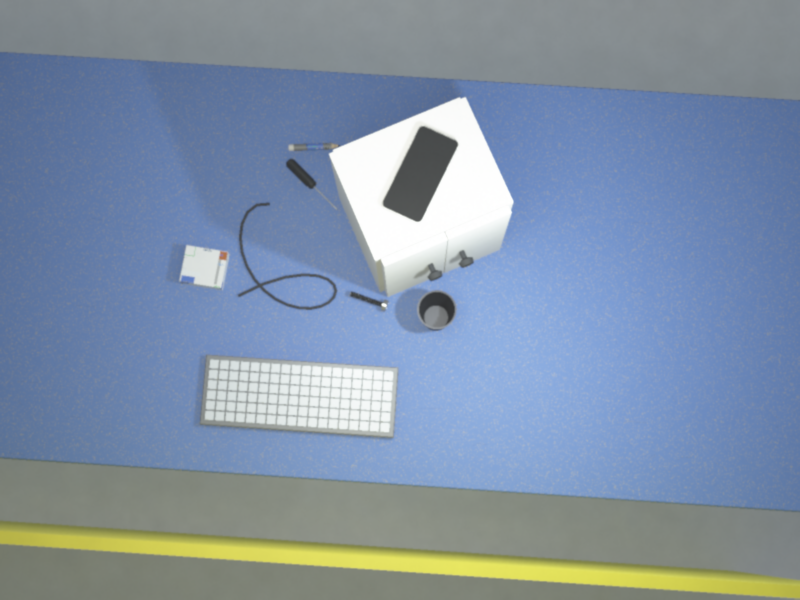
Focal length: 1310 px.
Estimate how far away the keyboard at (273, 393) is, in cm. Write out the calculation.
True span ~ 35.6 cm
Endpoints: (203, 389), (395, 402)
Apparent span = sqrt((395 - 203)**2 + (402 - 389)**2) = 192 px
Distance = focal length * true span / apparent span = 1310 * 35.6 / 192 = 242.9 cm
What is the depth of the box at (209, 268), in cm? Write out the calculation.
True span ~ 8.1 cm
Endpoints: (183, 264), (225, 271)
Apparent span = sqrt((225 - 183)**2 + (271 - 264)**2) = 43 px
Distance = focal length * true span / apparent span = 1310 * 8.1 / 43 = 246.8 cm
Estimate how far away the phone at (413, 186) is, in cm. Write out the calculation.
True span ~ 15.8 cm
Endpoints: (399, 216), (440, 133)
Apparent span = sqrt((440 - 399)**2 + (216 - 133)**2) = 93 px
Distance = focal length * true span / apparent span = 1310 * 15.8 / 93 = 222.6 cm
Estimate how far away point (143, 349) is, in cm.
244.3
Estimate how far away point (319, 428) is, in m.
2.401
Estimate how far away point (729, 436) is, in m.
2.404
